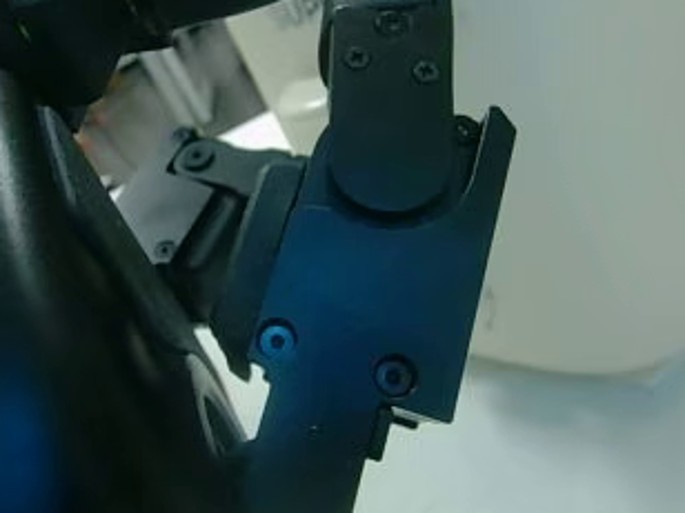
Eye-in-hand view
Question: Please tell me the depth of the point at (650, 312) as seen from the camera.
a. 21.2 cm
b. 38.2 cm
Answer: a. 21.2 cm

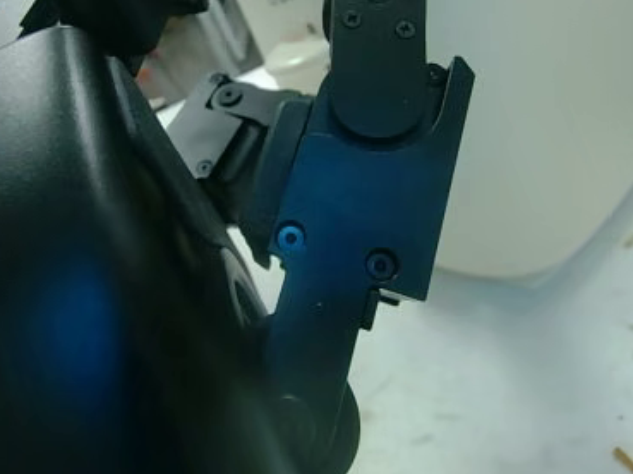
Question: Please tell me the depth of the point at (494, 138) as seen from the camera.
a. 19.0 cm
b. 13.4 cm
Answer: a. 19.0 cm

